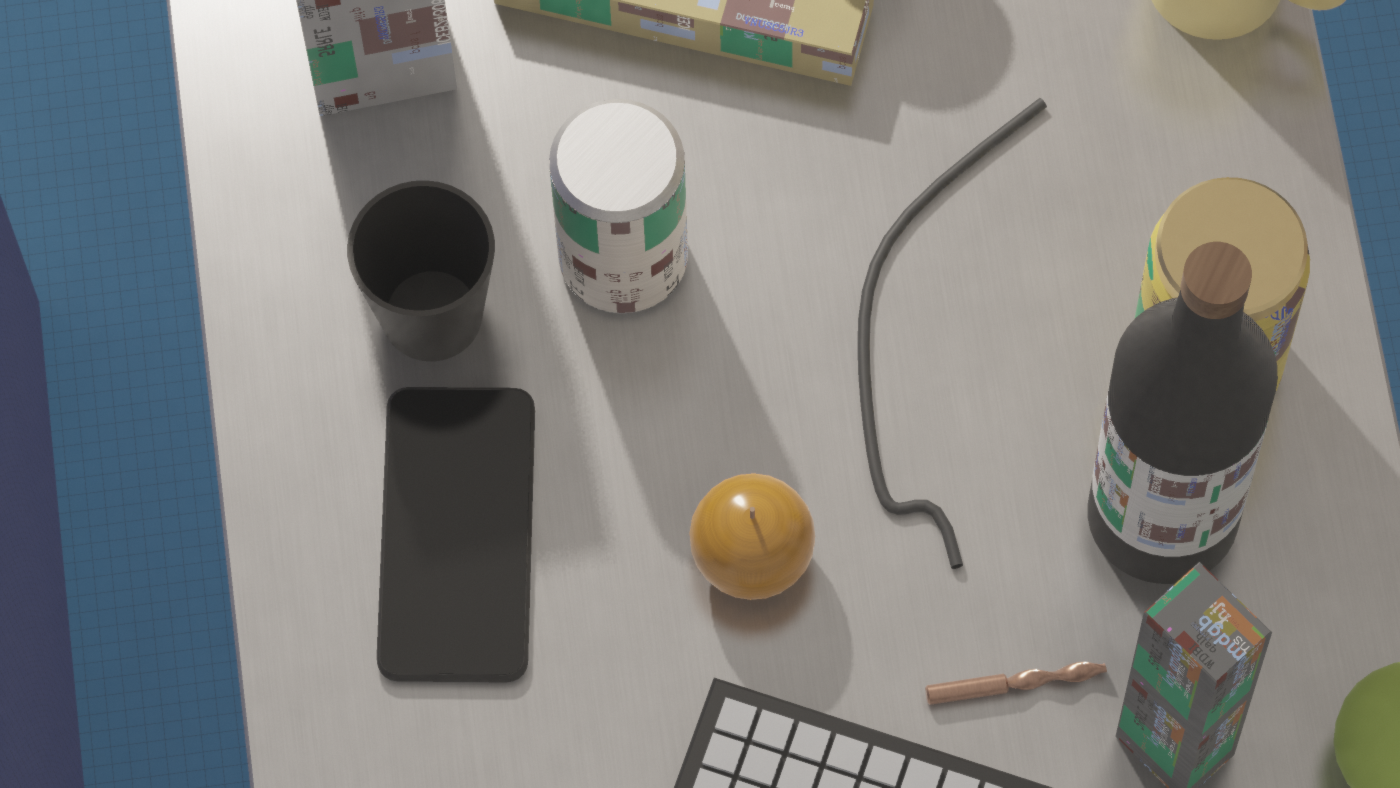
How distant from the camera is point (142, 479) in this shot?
3.17 m

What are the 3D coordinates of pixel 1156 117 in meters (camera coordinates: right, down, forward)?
(0.235, -0.142, 2.437)

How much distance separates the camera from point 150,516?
124.33 inches

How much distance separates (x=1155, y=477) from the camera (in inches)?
87.17

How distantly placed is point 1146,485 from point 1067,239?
221mm

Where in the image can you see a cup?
(424, 266)

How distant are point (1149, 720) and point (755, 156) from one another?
38.0 centimetres

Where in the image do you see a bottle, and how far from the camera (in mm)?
(1183, 424), 2160 mm

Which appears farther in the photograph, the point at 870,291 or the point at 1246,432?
the point at 870,291

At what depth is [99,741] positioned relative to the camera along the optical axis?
122.04 inches

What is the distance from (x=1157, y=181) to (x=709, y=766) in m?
0.39

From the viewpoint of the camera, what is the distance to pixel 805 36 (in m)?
2.42

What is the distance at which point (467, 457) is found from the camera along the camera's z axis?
2362mm

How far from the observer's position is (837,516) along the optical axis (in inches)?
92.80

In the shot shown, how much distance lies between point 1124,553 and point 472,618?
0.32 meters

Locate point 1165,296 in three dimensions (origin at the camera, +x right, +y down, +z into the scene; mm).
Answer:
(222, -47, 2260)

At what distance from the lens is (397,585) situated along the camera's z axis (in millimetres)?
2338

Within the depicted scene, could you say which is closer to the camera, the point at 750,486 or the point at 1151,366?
the point at 1151,366

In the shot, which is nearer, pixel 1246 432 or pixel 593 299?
pixel 1246 432
